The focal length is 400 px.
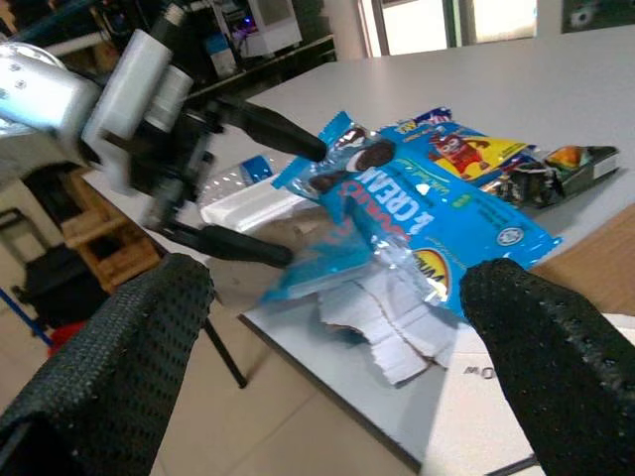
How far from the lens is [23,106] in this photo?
199 mm

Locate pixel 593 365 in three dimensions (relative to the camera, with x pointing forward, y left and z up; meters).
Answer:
(0.059, -0.041, -0.019)

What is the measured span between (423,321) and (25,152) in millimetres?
232

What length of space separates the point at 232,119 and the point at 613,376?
236mm

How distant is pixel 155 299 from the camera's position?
0.242 feet

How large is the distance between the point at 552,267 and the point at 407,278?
81mm

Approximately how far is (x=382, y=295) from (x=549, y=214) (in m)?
0.138

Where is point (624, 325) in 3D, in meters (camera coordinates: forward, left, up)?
(0.152, -0.118, -0.034)

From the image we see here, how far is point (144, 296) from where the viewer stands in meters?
0.073

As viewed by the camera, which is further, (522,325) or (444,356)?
(444,356)

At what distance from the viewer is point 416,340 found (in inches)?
8.31

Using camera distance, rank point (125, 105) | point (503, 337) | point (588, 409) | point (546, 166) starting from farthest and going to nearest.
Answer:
point (546, 166)
point (125, 105)
point (503, 337)
point (588, 409)

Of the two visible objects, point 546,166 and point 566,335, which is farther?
point 546,166

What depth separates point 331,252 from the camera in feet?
0.884

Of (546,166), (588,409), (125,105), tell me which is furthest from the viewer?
(546,166)

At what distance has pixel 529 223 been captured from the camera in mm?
207

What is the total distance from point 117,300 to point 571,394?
0.257ft

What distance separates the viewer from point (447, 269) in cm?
21.4

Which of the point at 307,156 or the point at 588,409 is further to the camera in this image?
the point at 307,156

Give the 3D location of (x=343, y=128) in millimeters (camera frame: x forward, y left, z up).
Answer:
(317, -22, 85)

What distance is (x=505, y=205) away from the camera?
22.0cm

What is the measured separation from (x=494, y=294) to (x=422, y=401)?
0.401ft

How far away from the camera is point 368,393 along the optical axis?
204mm
